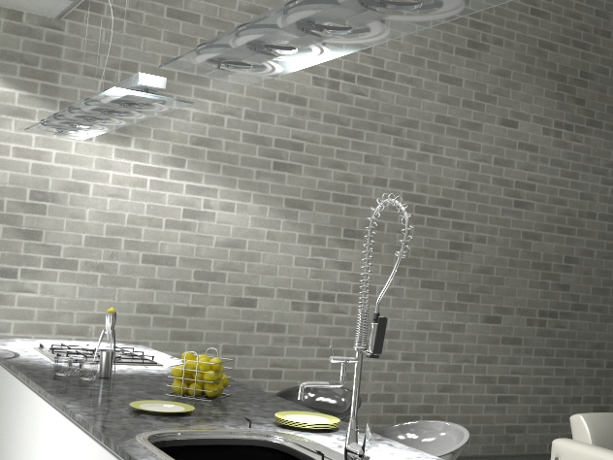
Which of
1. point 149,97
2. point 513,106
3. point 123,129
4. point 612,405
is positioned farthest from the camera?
point 612,405

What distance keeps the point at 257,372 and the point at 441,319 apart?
177cm

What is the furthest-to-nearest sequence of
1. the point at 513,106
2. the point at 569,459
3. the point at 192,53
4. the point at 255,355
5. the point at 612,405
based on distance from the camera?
the point at 612,405 → the point at 513,106 → the point at 255,355 → the point at 569,459 → the point at 192,53

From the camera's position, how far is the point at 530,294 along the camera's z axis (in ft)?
25.6

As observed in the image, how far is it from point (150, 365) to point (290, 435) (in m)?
1.50

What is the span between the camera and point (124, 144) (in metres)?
5.95

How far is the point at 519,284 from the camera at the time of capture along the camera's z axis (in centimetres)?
774

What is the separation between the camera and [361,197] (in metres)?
6.91

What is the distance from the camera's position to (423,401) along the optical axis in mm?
7222

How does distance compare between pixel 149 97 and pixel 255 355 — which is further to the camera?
pixel 255 355

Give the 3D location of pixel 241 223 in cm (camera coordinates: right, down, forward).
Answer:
(-49, -5, 639)

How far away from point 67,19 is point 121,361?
2804 mm

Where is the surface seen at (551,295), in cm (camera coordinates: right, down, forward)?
(226, 60, 793)

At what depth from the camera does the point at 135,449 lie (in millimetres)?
2265

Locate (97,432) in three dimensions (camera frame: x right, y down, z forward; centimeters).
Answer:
(-60, 58, 247)

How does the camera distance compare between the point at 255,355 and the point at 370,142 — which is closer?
the point at 255,355

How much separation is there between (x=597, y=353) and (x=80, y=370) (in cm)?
613

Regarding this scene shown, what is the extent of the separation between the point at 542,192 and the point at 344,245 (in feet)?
7.15

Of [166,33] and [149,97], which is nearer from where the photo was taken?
[149,97]

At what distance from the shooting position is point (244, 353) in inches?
252

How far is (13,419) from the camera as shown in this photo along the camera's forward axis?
3473 millimetres

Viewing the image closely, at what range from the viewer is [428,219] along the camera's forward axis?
724cm

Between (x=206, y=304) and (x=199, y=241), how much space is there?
0.46 metres
